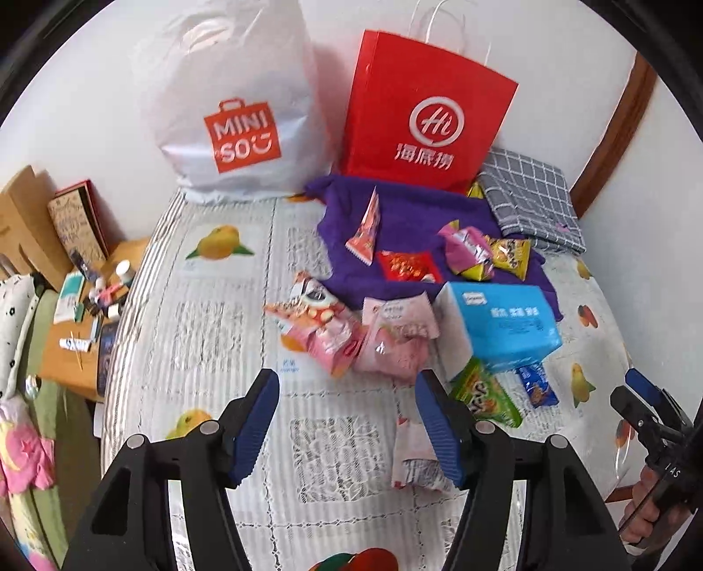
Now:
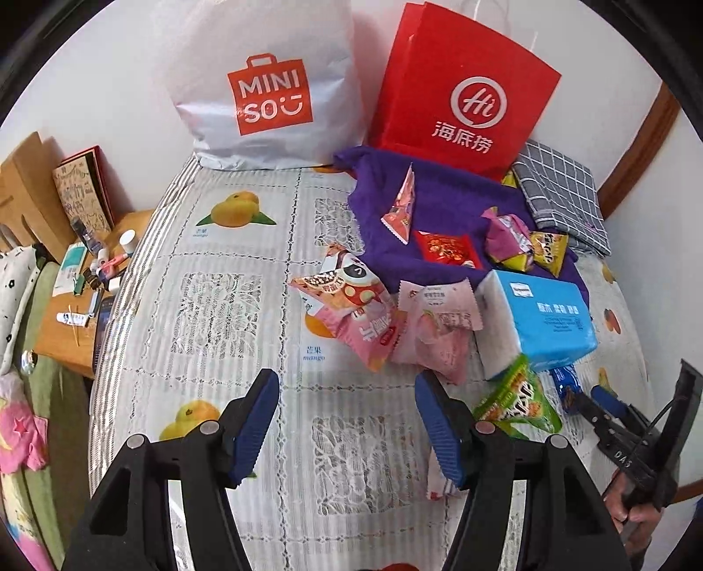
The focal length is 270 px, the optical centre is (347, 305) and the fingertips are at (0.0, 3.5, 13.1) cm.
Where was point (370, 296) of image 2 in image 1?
[330, 316]
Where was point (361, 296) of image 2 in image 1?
[322, 316]
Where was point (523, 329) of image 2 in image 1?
[476, 334]
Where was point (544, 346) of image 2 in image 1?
[499, 348]
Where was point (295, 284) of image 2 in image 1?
[269, 309]
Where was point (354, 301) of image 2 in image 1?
[316, 320]
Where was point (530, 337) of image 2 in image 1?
[483, 342]
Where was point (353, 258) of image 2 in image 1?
[315, 284]
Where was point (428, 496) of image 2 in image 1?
[392, 484]
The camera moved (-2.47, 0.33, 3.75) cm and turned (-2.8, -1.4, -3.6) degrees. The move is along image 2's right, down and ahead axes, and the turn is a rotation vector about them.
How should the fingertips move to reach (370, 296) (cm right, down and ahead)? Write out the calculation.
In image 1: (330, 316)
Lens distortion: small
With the camera's turn undone = (330, 316) rotated by (2.8, 1.4, 3.6) degrees = (336, 302)
Parallax in x = 336 − 370 = -34 px
Pixels from centre = 336 − 347 = -11 px
Depth = (focal length × move right − pixels from centre × move ahead) / parallax = (270 × (-2.47) − (-11) × 3.75) / (-34) = (-666.9 − (-41.25)) / (-34) = -625.65 / (-34) = 18.4 cm
Right of the camera = (x − centre x) × depth / focal length = (370 − 347) × 18.4 / 270 = 1.6 cm
Down from the camera = (y − centre y) × depth / focal length = (296 − 305) × 18.4 / 270 = -0.6 cm
From the fingertips = (right, down, depth) − fingertips = (1.6, -0.6, 18.4) − (0.0, 3.5, 13.1) = (1.6, -4.1, 5.3) cm
If I closed now, would that point be between the fingertips? no
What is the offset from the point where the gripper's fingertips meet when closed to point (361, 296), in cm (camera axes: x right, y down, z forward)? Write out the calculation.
In image 1: (322, 316)
Lens distortion: small
With the camera's turn undone = (322, 316) rotated by (2.8, 1.4, 3.6) degrees = (328, 301)
Parallax in x = 328 − 361 = -33 px
Pixels from centre = 328 − 347 = -19 px
Depth = (focal length × move right − pixels from centre × move ahead) / parallax = (270 × (-2.47) − (-19) × 3.75) / (-33) = (-666.9 − (-71.25)) / (-33) = -595.65 / (-33) = 18.1 cm
Right of the camera = (x − centre x) × depth / focal length = (361 − 347) × 18.1 / 270 = 0.9 cm
Down from the camera = (y − centre y) × depth / focal length = (296 − 305) × 18.1 / 270 = -0.6 cm
From the fingertips = (right, down, depth) − fingertips = (0.9, -0.6, 18.1) − (0.0, 3.5, 13.1) = (0.9, -4.1, 5.0) cm
If I closed now, would that point be between the fingertips? no
